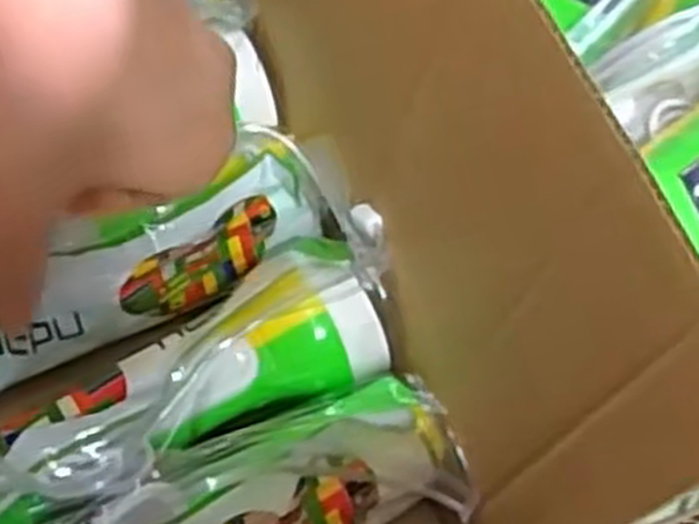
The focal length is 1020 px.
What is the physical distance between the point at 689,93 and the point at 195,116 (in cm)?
21.5

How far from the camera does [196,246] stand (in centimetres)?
34.1

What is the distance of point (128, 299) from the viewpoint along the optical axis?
34.0 cm

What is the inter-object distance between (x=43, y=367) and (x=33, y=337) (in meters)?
0.016

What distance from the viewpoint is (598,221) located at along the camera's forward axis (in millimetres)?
216

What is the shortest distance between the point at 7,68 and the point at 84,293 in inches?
4.97

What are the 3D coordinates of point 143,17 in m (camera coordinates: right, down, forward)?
(-0.048, -0.057, 0.230)

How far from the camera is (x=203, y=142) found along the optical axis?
266mm

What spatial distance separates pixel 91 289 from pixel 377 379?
0.097 metres

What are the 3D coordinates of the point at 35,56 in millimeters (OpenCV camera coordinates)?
(-68, -45, 213)

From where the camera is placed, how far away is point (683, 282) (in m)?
0.197

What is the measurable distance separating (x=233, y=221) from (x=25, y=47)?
148 millimetres

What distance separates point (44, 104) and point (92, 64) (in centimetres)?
1.4

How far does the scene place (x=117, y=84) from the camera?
0.748ft

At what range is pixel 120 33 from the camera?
0.222m

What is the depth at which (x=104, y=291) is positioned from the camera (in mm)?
330

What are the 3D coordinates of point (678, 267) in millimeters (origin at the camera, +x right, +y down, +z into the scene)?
(58, 1, 198)

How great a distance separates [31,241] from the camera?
10.52 inches
